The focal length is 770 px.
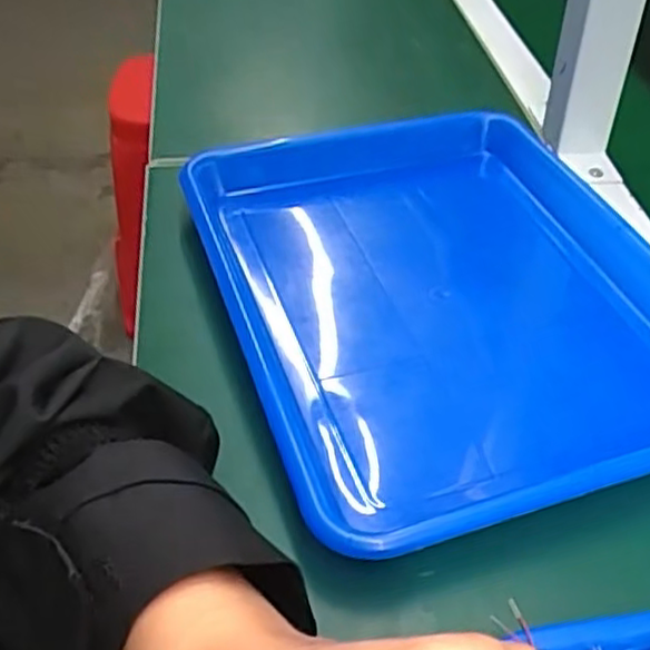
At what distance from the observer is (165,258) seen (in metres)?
0.514

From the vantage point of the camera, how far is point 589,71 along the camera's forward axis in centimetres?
55.9

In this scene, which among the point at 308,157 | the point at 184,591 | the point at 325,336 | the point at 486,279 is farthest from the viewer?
the point at 308,157

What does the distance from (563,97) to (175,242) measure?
30.3 centimetres

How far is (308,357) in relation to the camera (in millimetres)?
424

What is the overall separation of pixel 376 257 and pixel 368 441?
0.147m

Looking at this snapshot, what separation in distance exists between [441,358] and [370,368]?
4.0 cm

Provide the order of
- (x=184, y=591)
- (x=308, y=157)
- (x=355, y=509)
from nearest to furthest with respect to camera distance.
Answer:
(x=184, y=591) < (x=355, y=509) < (x=308, y=157)

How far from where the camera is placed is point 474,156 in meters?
0.575

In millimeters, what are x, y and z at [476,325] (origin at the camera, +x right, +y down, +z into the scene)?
(89, 1, 444)

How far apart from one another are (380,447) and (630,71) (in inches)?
14.98

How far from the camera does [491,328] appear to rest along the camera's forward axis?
444 mm

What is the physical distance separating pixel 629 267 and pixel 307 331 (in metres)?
0.190

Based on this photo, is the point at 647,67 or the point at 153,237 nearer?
the point at 153,237

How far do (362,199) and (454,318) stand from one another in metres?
0.135

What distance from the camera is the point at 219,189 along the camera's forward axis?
1.766ft

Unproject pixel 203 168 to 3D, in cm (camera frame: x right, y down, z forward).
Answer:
(-7.8, -10.1, 52.9)

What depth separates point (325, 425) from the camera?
0.385m

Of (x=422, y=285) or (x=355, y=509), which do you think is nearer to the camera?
(x=355, y=509)

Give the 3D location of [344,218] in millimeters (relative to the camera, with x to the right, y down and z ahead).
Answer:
(14, -68, 511)

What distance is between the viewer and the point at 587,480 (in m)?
0.323

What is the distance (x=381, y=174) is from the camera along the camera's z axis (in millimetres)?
558

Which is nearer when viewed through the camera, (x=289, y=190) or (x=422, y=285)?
(x=422, y=285)
